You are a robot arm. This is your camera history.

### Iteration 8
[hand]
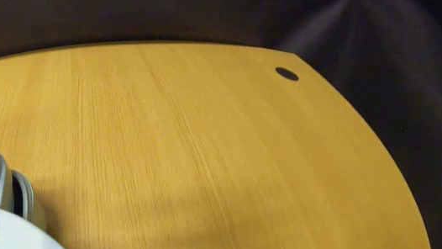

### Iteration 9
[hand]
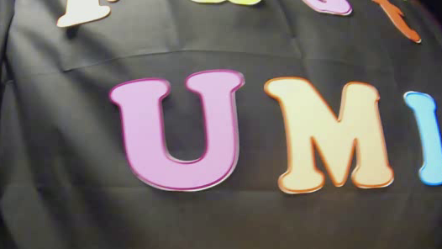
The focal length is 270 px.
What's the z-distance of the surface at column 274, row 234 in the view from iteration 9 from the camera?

Somewhere near 627 millimetres.

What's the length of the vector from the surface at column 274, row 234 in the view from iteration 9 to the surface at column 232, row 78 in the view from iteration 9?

Estimated: 432 millimetres.

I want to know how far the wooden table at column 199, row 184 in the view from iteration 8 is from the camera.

It's roughly 275 millimetres from the lens.

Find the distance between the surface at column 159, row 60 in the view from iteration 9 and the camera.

Approximately 686 millimetres.

